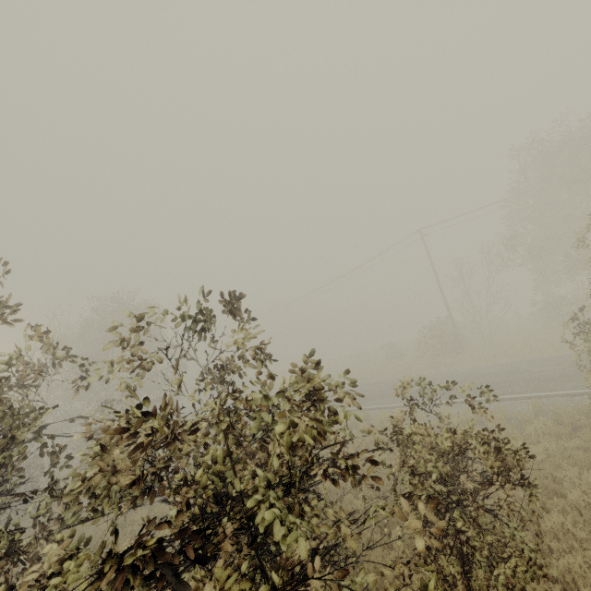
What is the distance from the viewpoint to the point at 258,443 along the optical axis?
11.4ft

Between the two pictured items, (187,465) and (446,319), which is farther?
(446,319)

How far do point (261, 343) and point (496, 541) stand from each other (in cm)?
352

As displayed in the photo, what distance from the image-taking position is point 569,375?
13.4m

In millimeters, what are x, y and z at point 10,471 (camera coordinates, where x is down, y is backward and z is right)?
(2295, -3855, -3717)

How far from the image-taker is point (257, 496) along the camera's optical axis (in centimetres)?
214

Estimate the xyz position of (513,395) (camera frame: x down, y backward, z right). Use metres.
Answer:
(4.48, -13.22, 9.77)

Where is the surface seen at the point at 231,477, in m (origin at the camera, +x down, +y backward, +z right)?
(1.53, -2.47, -0.54)

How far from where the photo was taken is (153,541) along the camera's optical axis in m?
1.67

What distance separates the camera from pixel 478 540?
3.65 meters

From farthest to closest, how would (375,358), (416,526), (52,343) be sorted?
(375,358), (52,343), (416,526)

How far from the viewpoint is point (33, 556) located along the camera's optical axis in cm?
450

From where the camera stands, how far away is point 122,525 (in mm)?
11781

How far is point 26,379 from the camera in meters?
4.88

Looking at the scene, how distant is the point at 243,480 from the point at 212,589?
4.44ft

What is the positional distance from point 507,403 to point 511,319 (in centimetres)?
2535

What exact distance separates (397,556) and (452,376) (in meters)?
15.4

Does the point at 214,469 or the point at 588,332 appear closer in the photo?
the point at 214,469

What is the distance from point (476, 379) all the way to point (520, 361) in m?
3.90

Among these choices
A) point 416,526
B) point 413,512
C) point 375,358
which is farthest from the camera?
point 375,358

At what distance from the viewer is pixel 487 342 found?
91.7ft

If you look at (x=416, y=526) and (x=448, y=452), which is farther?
(x=448, y=452)
